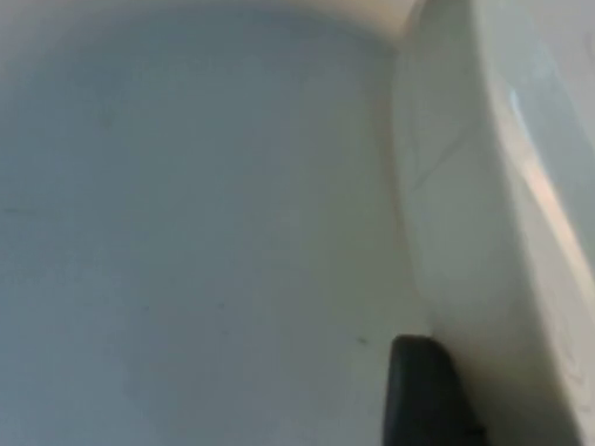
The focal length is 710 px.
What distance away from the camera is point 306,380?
161mm

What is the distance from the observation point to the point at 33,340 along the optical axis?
129mm

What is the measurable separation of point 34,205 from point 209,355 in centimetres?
4.7

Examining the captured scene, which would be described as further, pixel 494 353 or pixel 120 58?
pixel 120 58

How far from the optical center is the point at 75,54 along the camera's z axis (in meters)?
0.152

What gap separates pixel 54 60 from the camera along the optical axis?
0.148 m

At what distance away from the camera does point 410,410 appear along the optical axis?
9.0 cm

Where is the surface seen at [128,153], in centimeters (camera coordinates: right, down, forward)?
(-3.6, -1.5, 15.1)

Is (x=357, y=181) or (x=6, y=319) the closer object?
(x=6, y=319)

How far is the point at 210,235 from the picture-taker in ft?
0.518

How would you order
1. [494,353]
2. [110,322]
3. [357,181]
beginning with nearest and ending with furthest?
[494,353], [110,322], [357,181]

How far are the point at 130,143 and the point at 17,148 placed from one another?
24 millimetres

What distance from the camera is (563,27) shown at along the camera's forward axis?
27.9cm

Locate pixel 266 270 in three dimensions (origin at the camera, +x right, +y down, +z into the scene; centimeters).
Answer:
(-0.7, 1.1, 16.4)

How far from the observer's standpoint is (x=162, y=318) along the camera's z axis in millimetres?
145

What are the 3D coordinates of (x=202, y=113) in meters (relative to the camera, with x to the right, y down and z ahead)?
(-0.022, -0.026, 0.167)

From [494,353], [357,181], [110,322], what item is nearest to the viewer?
[494,353]

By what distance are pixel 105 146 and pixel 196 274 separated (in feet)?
0.109

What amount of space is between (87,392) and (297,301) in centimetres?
5.4

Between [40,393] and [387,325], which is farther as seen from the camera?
[387,325]

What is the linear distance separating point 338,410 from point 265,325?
2.7cm

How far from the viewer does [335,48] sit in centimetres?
20.0

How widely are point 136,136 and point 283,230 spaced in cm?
4.1
